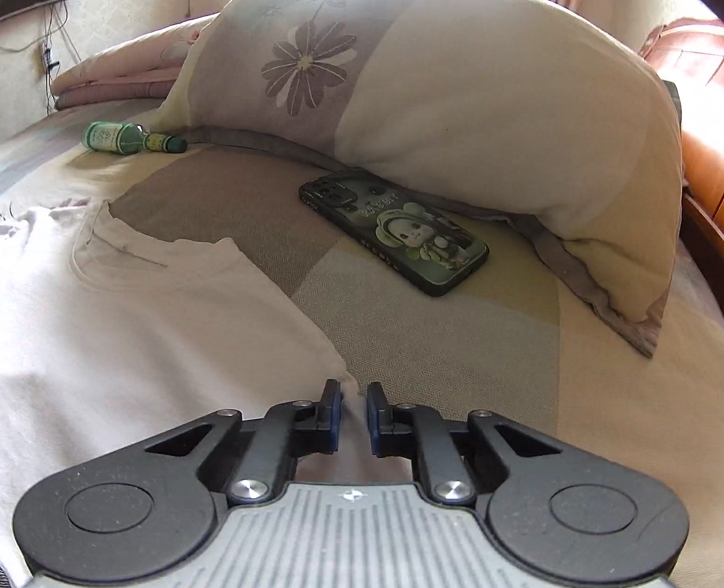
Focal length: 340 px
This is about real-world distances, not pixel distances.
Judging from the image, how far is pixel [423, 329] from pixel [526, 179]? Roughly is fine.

0.15 m.

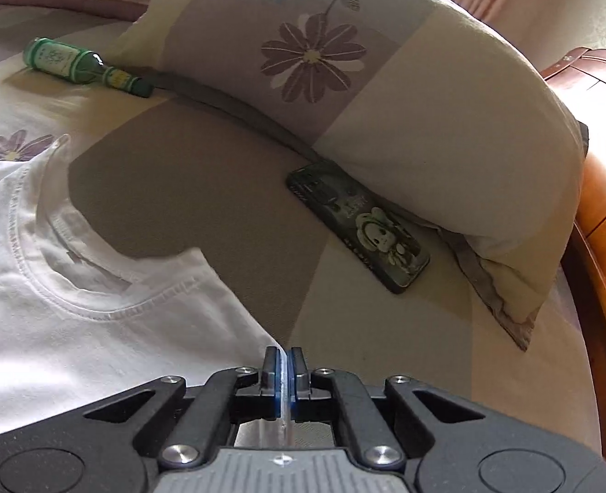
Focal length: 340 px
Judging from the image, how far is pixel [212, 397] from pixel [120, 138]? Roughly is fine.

0.31 m.

